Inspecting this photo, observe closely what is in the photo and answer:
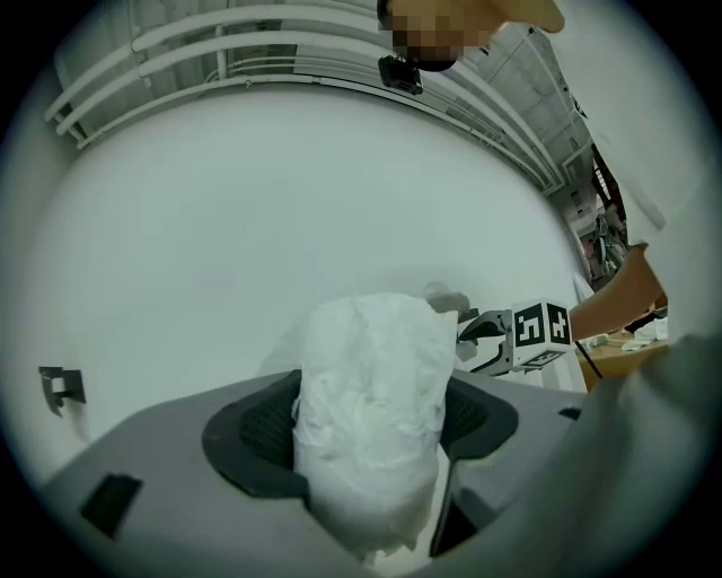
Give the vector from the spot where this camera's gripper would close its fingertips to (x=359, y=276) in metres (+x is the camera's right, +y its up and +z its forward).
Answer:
(-0.019, 0.070, 0.281)

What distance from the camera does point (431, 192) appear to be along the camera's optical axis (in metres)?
0.585

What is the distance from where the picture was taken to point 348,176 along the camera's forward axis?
47.5cm

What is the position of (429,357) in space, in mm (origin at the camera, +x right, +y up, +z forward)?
(37, -42, 87)

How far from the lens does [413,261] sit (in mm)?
451

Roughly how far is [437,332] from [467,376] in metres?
0.032

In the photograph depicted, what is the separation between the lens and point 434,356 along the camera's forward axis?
87mm

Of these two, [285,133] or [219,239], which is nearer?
[219,239]

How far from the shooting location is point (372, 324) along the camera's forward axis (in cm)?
9.4

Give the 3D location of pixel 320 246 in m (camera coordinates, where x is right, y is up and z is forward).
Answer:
(-0.100, 0.085, 0.382)

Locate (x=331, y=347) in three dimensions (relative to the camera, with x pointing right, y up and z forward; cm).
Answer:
(-1.9, -3.6, 9.1)

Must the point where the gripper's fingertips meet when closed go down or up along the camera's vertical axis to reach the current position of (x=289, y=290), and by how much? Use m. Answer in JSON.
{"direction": "up", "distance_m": 0.037}

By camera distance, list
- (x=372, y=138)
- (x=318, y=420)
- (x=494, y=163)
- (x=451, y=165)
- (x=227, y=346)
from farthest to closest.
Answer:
(x=494, y=163) → (x=451, y=165) → (x=372, y=138) → (x=227, y=346) → (x=318, y=420)

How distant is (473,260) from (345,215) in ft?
1.526

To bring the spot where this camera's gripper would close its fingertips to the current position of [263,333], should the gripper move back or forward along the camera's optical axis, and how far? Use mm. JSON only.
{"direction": "forward", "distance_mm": 188}

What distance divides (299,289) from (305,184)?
0.299m

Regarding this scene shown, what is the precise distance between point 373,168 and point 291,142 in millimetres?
306

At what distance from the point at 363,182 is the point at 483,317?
19.41 inches

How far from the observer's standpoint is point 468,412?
0.063m

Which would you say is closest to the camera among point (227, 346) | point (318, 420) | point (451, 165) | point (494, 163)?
point (318, 420)

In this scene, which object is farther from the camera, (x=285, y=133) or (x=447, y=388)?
(x=285, y=133)

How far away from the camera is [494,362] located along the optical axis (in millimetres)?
234

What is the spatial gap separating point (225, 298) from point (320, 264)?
0.715ft

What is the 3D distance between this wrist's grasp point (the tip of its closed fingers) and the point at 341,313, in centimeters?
4.3

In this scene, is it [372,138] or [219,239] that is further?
[372,138]

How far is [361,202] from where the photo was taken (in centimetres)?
45.7

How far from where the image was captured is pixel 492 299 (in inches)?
20.64
